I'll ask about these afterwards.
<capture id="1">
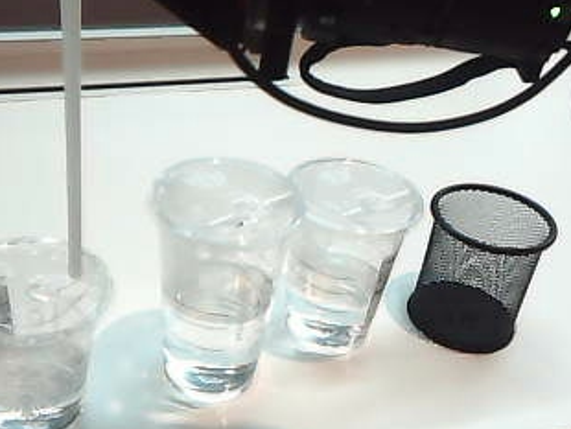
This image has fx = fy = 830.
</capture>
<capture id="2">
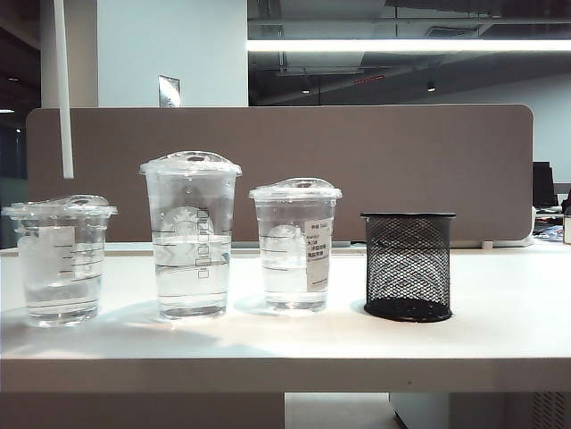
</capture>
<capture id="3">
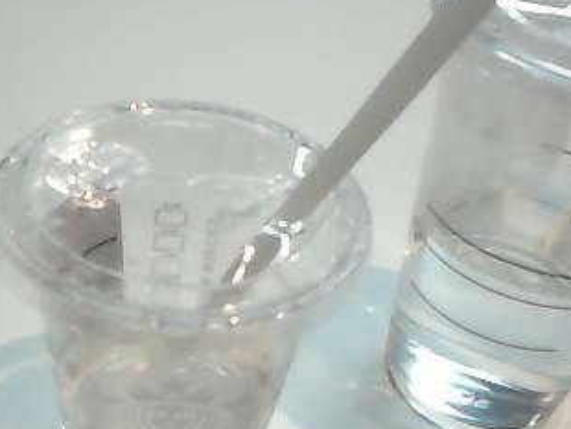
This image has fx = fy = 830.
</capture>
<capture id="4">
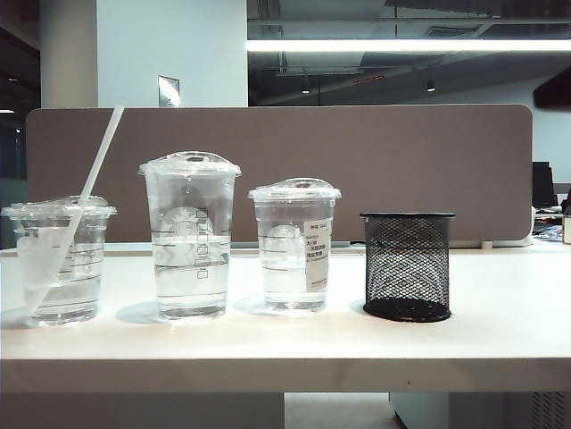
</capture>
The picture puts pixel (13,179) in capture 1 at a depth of 76.0 cm.
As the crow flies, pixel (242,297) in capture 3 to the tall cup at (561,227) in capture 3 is 9.5 cm.
